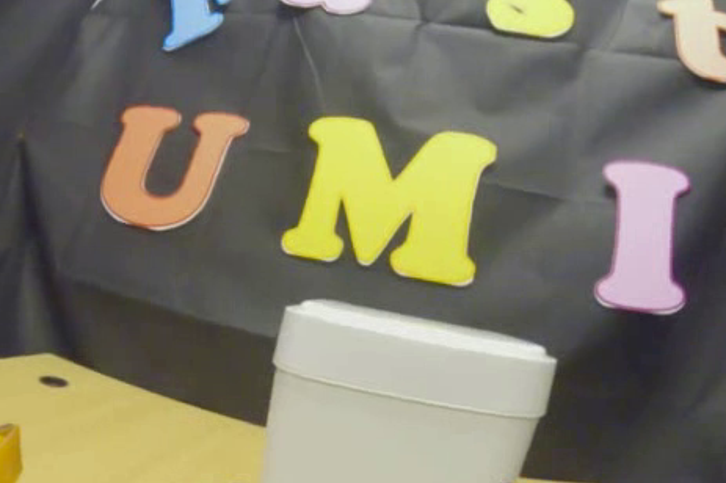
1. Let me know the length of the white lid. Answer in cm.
~18.1cm
